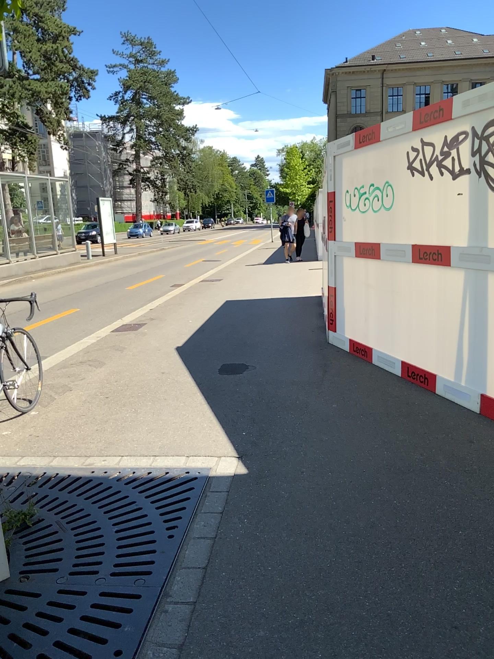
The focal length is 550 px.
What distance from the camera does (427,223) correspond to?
4.14 meters

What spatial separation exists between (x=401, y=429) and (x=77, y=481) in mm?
2028

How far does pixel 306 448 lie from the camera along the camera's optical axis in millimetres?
3389

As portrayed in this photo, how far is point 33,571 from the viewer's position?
7.70 ft

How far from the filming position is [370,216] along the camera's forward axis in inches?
195

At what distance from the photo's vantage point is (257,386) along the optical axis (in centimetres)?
470

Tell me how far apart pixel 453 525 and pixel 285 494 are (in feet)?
2.68

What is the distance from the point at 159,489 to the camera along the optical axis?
302 cm

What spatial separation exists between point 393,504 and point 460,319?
5.68 feet

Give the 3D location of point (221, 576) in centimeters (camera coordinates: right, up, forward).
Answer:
(-11, -101, 222)

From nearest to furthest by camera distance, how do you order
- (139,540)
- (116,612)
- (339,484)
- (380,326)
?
(116,612)
(139,540)
(339,484)
(380,326)

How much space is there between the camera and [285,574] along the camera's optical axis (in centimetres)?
220

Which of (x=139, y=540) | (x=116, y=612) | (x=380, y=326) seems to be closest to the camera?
(x=116, y=612)

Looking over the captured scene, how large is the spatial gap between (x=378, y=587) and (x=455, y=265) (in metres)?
2.47

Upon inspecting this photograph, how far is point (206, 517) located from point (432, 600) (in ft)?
3.66

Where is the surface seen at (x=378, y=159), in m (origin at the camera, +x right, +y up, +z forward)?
(1.11, 1.44, 4.69)

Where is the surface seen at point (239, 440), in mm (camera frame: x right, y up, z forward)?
(-57, -738, 3596)

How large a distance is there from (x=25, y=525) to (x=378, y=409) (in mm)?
2443

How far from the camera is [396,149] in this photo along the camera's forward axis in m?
4.43

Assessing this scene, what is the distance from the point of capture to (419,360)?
4.48m

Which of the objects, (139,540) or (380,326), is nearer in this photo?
(139,540)
